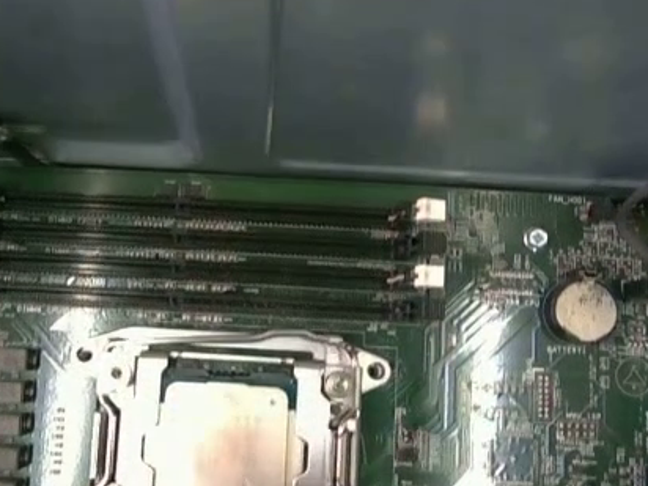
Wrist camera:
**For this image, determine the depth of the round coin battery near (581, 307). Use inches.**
8.2 inches

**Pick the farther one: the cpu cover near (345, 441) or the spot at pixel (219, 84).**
the cpu cover near (345, 441)

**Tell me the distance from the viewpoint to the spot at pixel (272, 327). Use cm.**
19.9 centimetres

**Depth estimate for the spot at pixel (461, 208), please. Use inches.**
8.5 inches

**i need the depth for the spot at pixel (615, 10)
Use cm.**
12.3 centimetres

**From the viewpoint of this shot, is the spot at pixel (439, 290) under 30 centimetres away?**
yes

